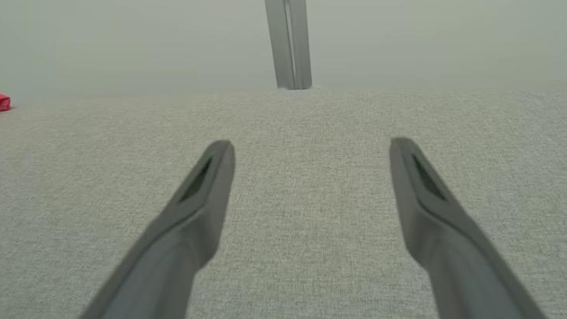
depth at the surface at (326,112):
40.7 cm
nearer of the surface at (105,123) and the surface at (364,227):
the surface at (364,227)
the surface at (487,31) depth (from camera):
66.2 cm
